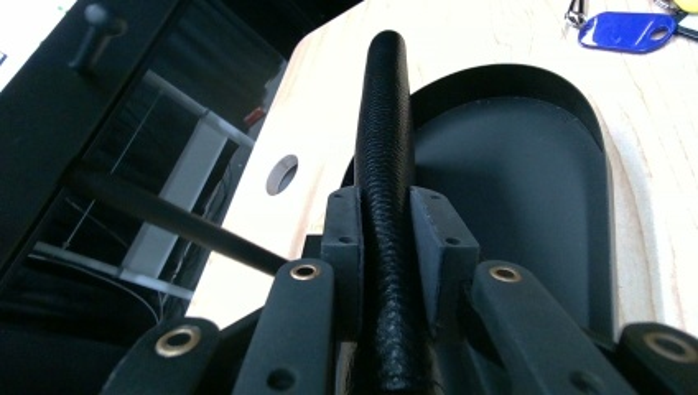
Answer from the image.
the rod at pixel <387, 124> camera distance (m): 0.155
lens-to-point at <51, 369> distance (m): 1.059
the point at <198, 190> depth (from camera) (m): 1.579
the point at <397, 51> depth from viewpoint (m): 0.191
